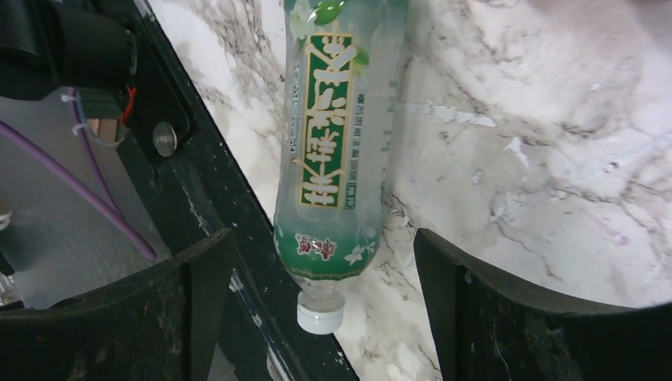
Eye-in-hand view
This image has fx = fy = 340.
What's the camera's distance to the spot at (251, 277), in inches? 11.6 in.
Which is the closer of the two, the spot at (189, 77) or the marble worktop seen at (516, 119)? The marble worktop seen at (516, 119).
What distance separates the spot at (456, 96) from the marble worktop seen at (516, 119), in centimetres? 3.4 cm.
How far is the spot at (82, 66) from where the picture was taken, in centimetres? 25.5 cm.
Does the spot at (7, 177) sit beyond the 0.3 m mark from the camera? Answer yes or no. Yes.
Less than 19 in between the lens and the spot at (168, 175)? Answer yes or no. Yes.
